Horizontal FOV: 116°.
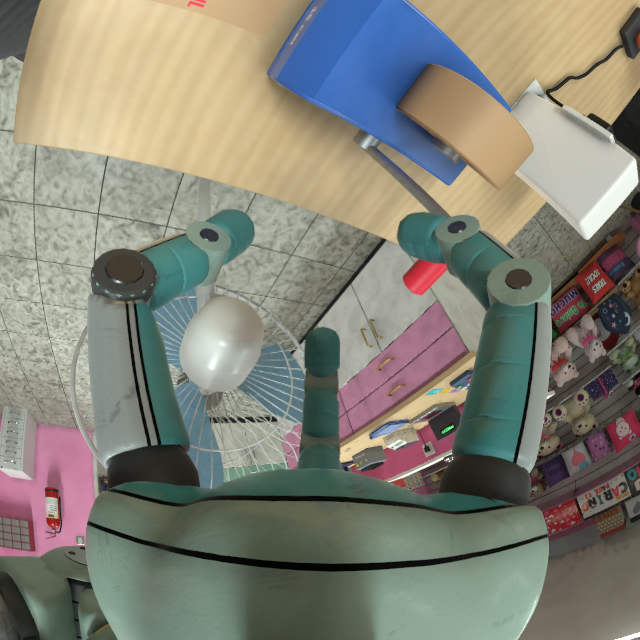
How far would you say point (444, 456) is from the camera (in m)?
1.752

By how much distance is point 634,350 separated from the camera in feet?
7.430

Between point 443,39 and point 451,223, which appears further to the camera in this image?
point 443,39

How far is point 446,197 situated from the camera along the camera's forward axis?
44.7cm

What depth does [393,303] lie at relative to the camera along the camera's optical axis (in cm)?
152.7

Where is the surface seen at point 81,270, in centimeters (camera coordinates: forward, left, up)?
(125.5, 119.6, 24.8)

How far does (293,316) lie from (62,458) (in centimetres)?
283.4

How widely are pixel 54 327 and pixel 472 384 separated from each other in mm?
2165

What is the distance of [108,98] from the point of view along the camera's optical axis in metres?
0.210

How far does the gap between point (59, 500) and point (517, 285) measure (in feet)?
11.561

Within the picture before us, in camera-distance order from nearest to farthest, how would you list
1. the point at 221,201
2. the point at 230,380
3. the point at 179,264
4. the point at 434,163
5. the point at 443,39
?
the point at 179,264 → the point at 443,39 → the point at 434,163 → the point at 230,380 → the point at 221,201

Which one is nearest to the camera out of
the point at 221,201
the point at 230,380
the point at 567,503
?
the point at 230,380

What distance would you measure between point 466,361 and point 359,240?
888 millimetres

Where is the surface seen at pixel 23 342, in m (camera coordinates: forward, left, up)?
(1.431, 1.964, -0.149)

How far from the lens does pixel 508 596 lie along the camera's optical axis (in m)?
0.027

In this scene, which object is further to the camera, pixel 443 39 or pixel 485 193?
pixel 485 193

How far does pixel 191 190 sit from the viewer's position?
1169 mm

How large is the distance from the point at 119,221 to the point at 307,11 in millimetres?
1301

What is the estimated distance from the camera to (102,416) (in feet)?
0.158

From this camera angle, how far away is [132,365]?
55 millimetres

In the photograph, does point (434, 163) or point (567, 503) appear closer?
point (434, 163)

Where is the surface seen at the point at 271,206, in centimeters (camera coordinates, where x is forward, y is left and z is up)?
(135.9, 22.0, 51.5)

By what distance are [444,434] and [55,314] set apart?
7.669 ft
